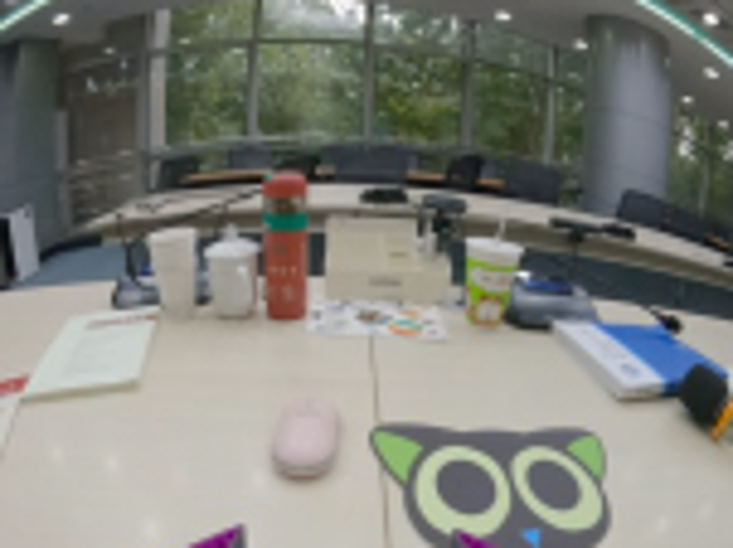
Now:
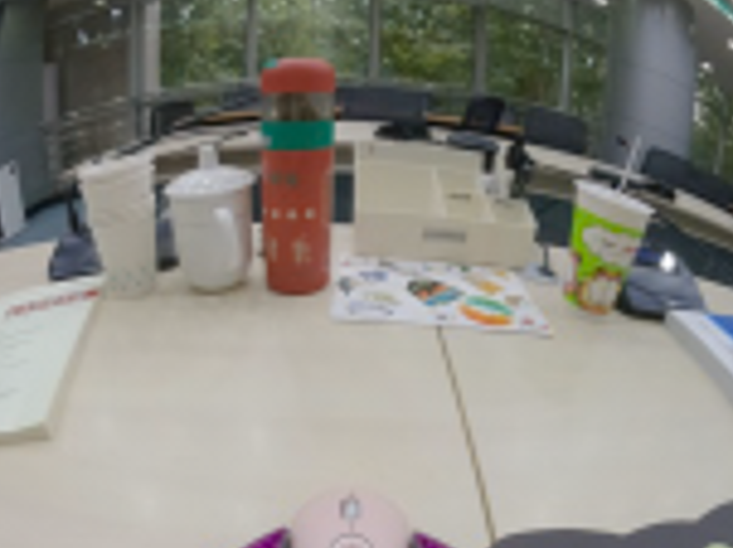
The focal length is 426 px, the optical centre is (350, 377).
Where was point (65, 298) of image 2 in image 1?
[132, 318]
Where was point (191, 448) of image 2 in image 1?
[225, 390]
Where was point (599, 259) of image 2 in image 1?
[482, 289]
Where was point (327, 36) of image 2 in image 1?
[326, 90]
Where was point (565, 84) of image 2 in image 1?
[550, 133]
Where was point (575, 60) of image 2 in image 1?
[562, 106]
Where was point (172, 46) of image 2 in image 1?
[176, 97]
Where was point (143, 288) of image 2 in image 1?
[187, 315]
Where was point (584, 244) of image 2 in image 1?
[473, 281]
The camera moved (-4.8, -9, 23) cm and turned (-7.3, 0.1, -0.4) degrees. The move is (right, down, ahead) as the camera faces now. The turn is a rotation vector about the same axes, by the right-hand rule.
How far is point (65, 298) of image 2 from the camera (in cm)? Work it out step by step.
In image 1: (132, 318)
Lens distortion: too large to triangulate
Depth by eye ~ 37.5 cm
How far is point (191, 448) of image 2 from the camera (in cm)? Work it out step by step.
In image 1: (225, 390)
Lens distortion: too large to triangulate
Depth by eye ~ 24.8 cm
